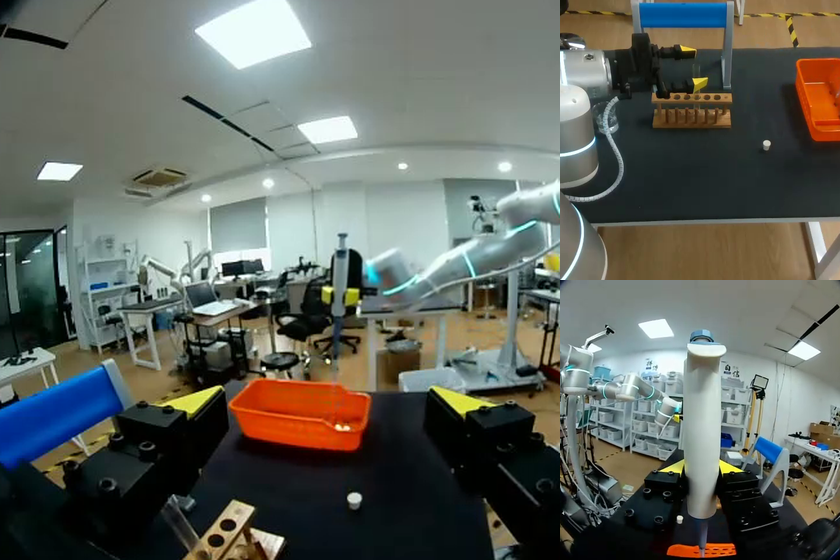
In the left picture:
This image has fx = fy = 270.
[request] Depth estimate for the stopper @ <355, 497>, please.
1: 1.0 meters 2: 0.3 meters 3: 0.6 meters 4: 0.2 meters
[reply] 2
[request] From this vantage point, how far off is point <502, 350>?
1: 2.8 meters 2: 1.7 meters 3: 4.4 meters 4: 1.1 meters
[reply] 2
[request] Determine whether point <139, 188> is located at a distance greater than 2 meters from the camera.
1: Yes 2: No
[reply] 1
[request] camera distance: point <486, 324> less than point <519, 139>?
1: Yes 2: No
[reply] 2
